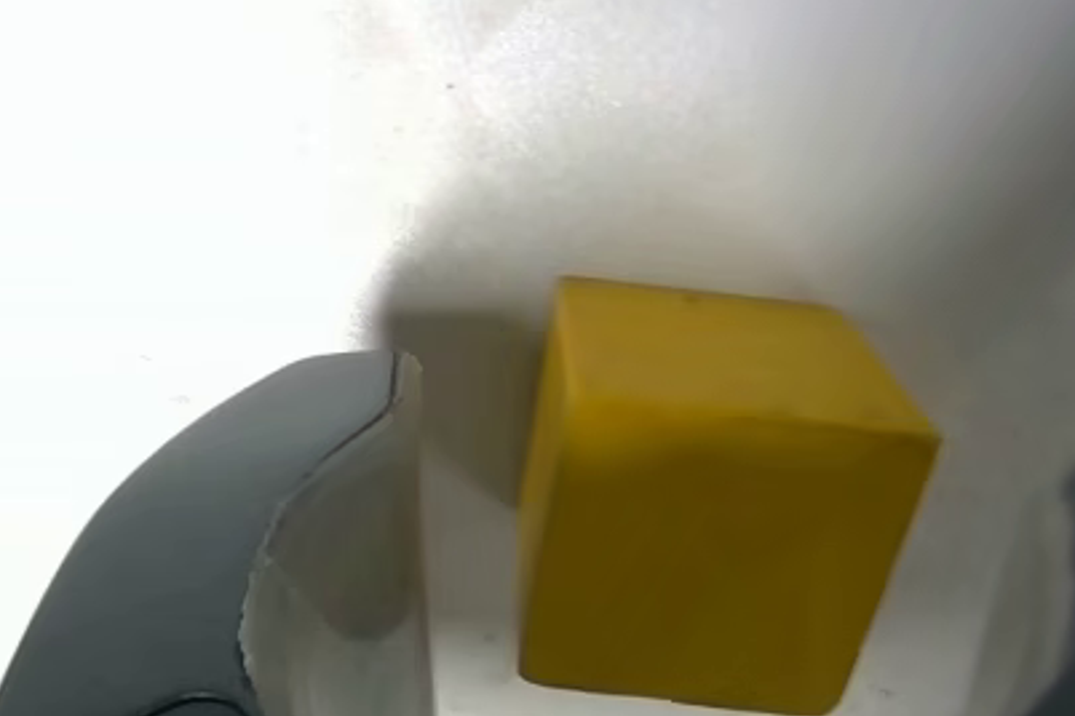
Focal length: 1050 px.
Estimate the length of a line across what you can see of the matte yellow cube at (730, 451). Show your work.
Physical span: about 5.5 cm
Endpoints: (698, 703), (750, 298)
Span in the image = sqrt((750 - 698)^2 + (703 - 298)^2) = 408 px
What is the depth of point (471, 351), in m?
0.15
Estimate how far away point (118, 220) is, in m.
0.15
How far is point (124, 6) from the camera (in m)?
0.14
